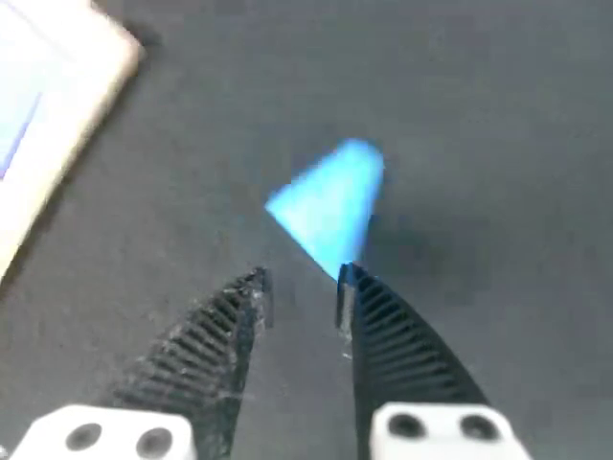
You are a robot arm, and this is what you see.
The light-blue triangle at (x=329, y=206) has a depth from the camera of 0.135 m.
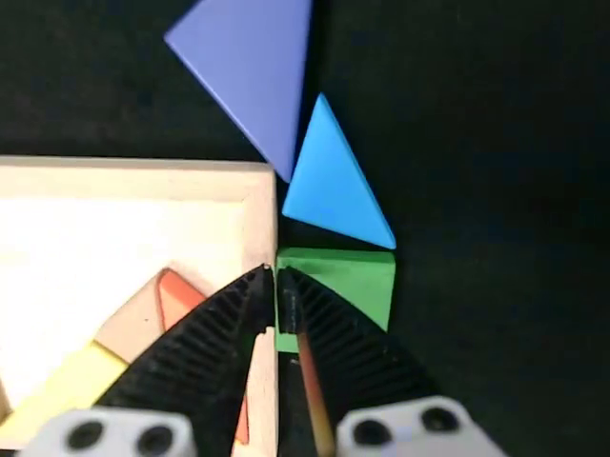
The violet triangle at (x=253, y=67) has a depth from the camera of 0.106 m.
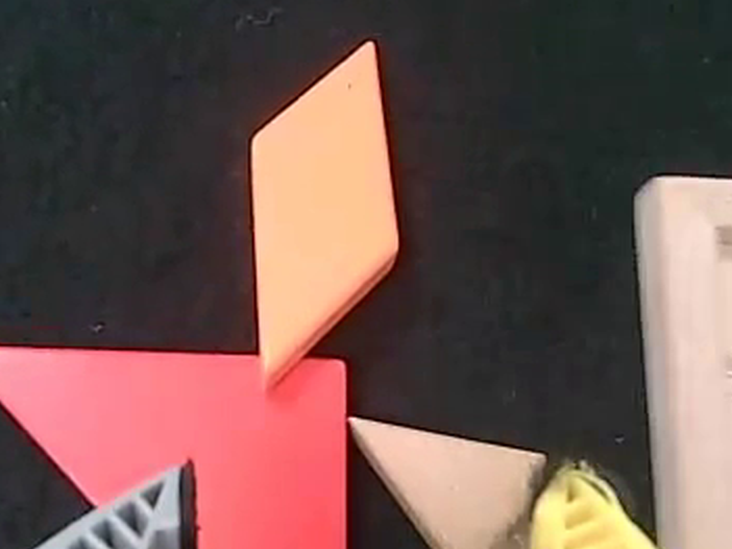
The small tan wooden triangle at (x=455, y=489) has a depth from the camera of 0.167 m.
